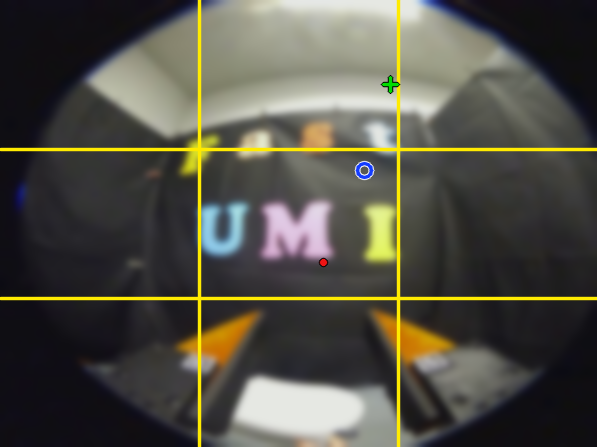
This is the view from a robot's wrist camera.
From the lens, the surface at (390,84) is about 121 centimeters away.
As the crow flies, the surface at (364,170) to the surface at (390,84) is 123 centimeters.
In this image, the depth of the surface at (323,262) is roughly 94 centimeters.
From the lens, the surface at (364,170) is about 100 centimeters away.
